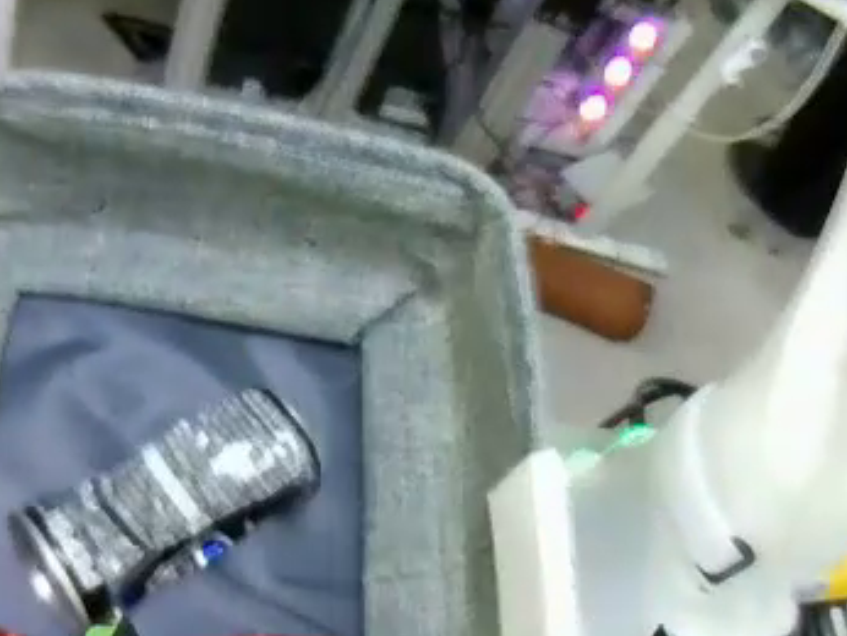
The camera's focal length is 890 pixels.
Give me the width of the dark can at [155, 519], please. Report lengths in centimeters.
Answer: 4.9
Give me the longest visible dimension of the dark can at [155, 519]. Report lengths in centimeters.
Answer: 12.4
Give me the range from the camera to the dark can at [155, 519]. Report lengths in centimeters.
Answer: 32.3
